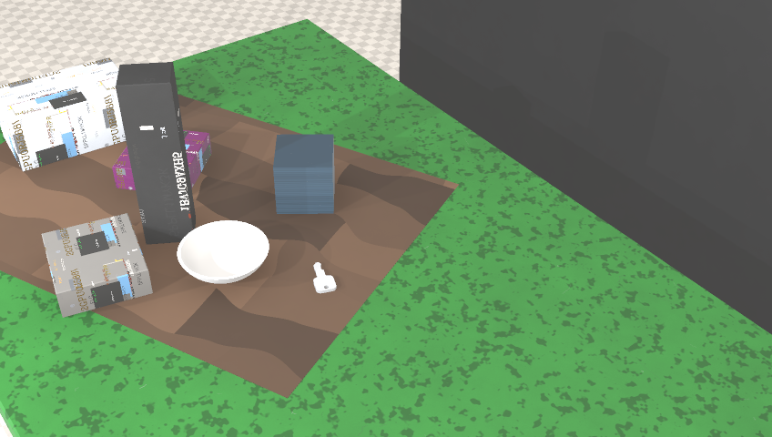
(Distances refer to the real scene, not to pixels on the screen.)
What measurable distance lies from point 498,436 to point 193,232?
33.3cm

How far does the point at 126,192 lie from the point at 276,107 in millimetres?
209

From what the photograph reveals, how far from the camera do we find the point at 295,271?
32.81 inches

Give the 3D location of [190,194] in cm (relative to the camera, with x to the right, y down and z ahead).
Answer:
(-18.0, -2.2, 85.7)

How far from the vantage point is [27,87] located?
959mm

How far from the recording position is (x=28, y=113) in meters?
0.921

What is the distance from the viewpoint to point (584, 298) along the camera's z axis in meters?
0.812

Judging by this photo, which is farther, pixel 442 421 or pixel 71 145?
pixel 71 145

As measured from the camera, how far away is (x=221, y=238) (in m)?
0.854

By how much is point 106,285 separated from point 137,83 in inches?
6.76

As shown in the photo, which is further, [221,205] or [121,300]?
[221,205]

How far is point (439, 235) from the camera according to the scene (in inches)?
34.51

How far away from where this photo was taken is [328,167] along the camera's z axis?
86.5 cm

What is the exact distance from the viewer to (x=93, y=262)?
2.613ft

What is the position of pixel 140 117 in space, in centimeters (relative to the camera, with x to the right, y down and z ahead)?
(-20.5, -8.4, 77.4)

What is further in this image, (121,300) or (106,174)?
(106,174)

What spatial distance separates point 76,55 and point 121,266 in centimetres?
219.4
